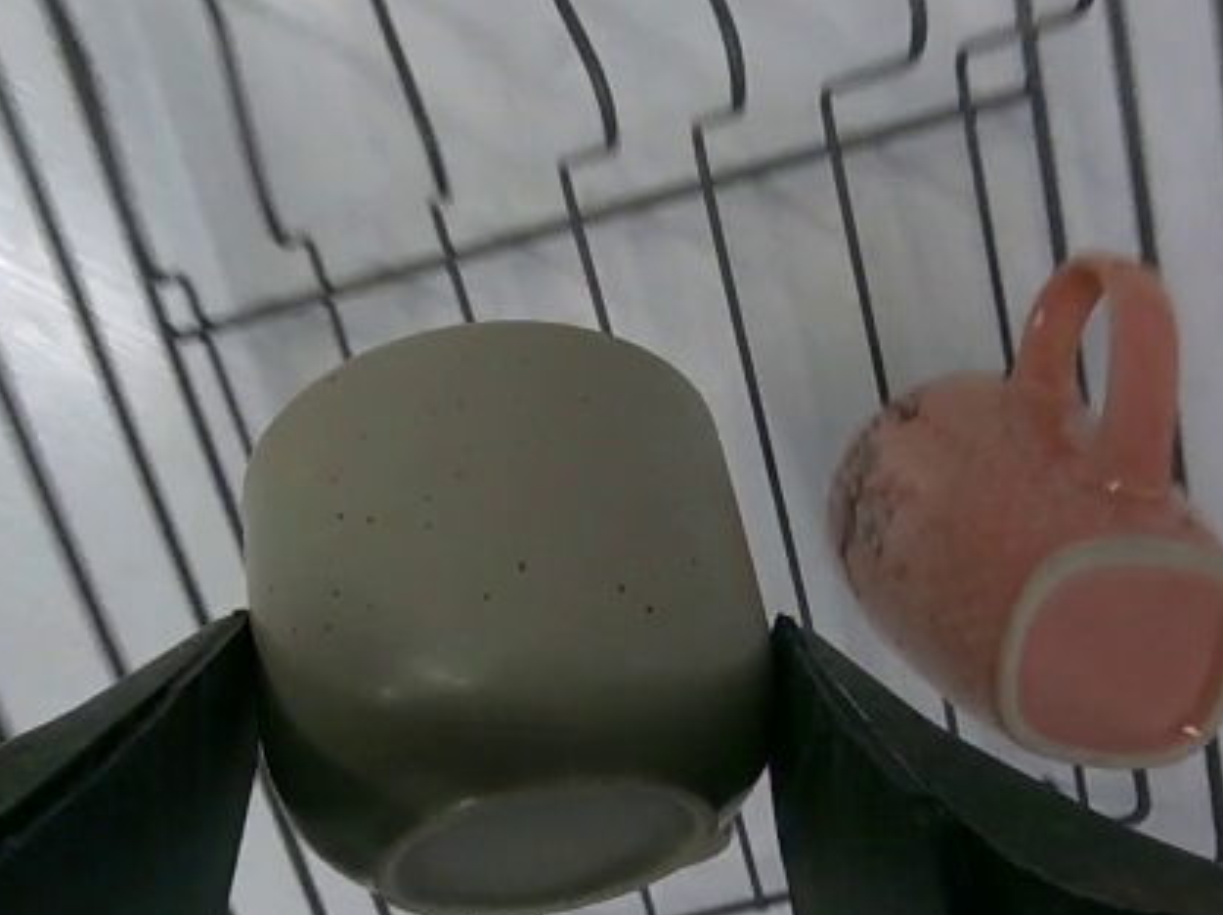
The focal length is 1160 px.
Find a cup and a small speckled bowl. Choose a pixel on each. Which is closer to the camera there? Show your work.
Cup: pixel (1016, 538), depth: about 20.1 cm
Small speckled bowl: pixel (508, 614), depth: about 11.5 cm
Comparison: 11.5 < 20.1
Answer: small speckled bowl
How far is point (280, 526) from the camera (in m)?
0.134
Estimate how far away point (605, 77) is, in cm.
27.4
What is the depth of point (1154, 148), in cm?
27.8
